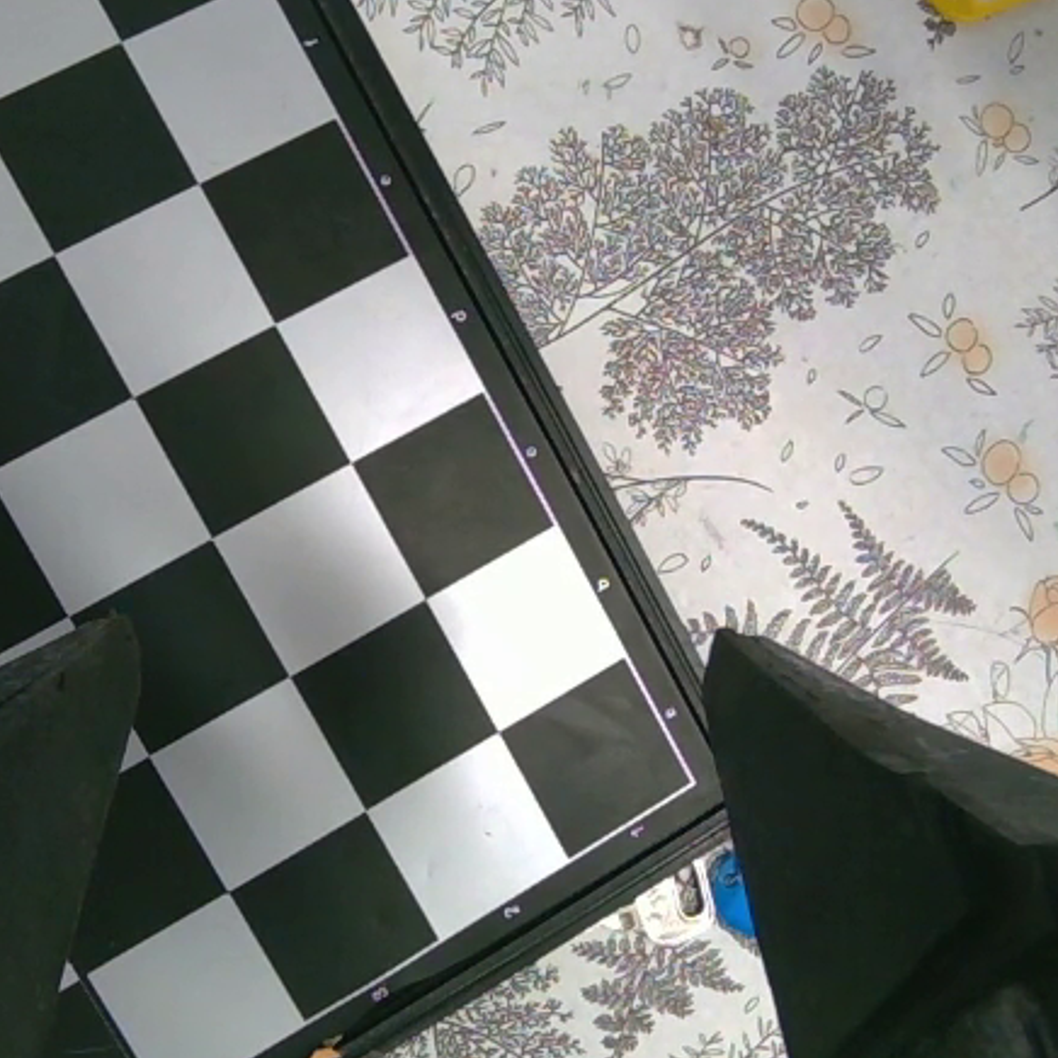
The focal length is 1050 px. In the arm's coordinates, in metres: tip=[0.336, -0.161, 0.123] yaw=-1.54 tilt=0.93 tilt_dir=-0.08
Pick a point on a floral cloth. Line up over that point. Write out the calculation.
Floral cloth: pixel (986, 304)
Going straight down, the gripper lands at: (360, 629)
Gap right in the image ≈ 0.174 m
Gap up in the image ≈ 0.087 m
Image right, in the arm's axes = (cos(yaw), sin(yaw)) = (cos(-1.54), sin(-1.54)) = (0.031, -1.000)
Image up, in the arm's axes = (-sin(yaw), cos(yaw)) = (1.000, 0.031)
Move = gap right × image right + gap up × image up = 0.174 × (0.031, -1.000) + 0.087 × (1.000, 0.031) = (0.092, -0.171) m
Goal = tip + move = (0.336, -0.161) + (0.092, -0.171) = (0.428, -0.332) m
Distance to move = √(0.092² + (-0.171)²) = 0.194 m
Lined up already (within 0.02 m)? 0.194 ≥ 0.02, so no
